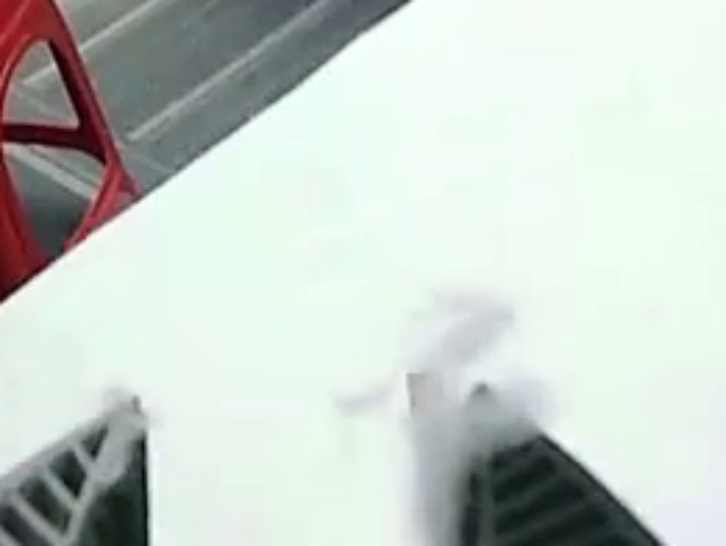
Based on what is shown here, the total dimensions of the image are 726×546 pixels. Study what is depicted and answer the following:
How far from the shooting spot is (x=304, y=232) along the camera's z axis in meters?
0.493

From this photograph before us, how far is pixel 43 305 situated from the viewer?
0.475 metres

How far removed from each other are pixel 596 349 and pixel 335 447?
9.6 centimetres

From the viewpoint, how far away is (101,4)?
2.064 meters

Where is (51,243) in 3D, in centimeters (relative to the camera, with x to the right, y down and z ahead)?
(-40.0, -3.6, 158.3)

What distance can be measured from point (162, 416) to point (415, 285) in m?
0.105

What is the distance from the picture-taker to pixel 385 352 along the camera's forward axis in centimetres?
44.5

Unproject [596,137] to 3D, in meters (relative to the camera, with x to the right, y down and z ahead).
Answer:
(0.094, -0.055, 0.518)

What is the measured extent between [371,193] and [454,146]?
43 mm

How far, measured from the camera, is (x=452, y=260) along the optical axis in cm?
47.5

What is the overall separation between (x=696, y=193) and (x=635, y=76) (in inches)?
3.02

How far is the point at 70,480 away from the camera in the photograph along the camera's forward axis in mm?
117

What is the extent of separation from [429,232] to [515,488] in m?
0.374

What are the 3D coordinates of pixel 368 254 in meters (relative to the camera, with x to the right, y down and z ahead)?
(0.002, -0.007, 0.481)

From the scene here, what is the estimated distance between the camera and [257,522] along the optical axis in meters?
0.399

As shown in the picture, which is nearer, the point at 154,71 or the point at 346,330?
the point at 346,330

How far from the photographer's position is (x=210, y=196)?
512 millimetres

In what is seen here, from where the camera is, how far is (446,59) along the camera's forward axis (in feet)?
1.853

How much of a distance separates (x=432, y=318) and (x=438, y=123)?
4.38 inches
